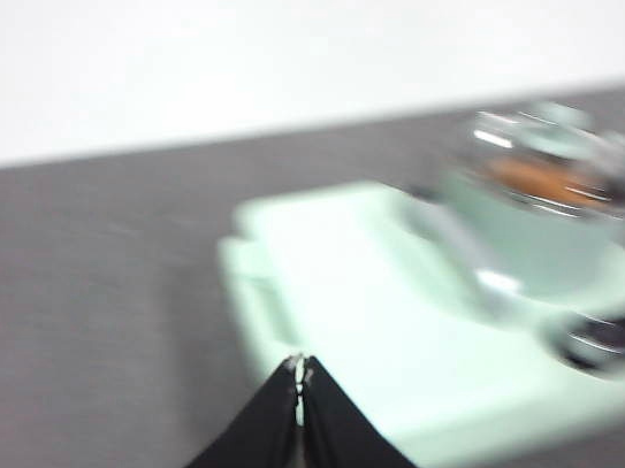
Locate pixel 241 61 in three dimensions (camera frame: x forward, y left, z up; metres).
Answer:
(0.724, 0.098, 0.237)

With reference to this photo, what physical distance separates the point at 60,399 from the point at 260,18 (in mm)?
524

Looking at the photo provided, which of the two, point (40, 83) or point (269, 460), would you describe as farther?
point (40, 83)

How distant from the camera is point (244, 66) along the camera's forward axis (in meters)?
0.73

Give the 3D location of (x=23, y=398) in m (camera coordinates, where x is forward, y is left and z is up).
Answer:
(0.408, 0.229, -0.131)

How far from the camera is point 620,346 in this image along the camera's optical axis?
382 mm

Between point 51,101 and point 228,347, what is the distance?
429mm

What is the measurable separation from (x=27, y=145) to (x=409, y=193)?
52.6 cm

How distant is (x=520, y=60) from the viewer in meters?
0.89

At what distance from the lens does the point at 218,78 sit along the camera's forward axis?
2.385 feet

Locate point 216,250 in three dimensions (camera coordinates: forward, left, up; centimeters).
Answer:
(56.3, 10.3, -1.7)

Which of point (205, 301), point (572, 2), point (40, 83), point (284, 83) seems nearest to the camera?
point (205, 301)

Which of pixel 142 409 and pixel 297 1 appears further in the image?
pixel 297 1

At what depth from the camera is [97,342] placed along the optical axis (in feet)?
1.50

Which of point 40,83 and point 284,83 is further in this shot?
point 284,83

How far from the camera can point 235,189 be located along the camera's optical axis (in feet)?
2.15

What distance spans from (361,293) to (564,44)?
29.03 inches

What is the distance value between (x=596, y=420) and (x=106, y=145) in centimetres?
65.2

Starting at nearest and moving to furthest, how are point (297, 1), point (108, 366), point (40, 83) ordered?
point (108, 366) → point (40, 83) → point (297, 1)

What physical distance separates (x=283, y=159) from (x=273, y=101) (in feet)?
0.37

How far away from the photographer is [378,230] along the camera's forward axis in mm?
450

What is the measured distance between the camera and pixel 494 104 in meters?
0.85

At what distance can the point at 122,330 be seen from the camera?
0.47 meters
